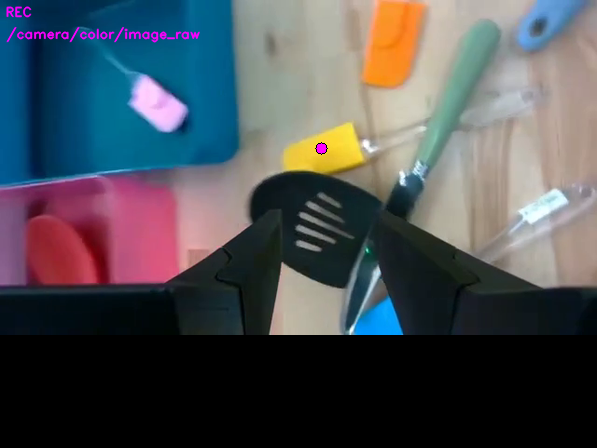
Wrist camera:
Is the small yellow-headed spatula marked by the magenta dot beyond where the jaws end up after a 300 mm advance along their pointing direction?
No.
